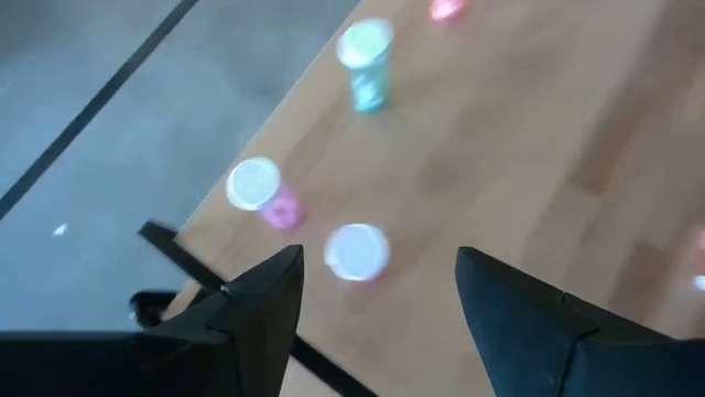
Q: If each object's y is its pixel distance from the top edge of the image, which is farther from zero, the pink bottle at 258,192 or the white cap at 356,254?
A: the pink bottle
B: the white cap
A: B
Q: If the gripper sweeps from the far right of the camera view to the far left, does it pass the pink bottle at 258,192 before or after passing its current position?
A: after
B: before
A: A
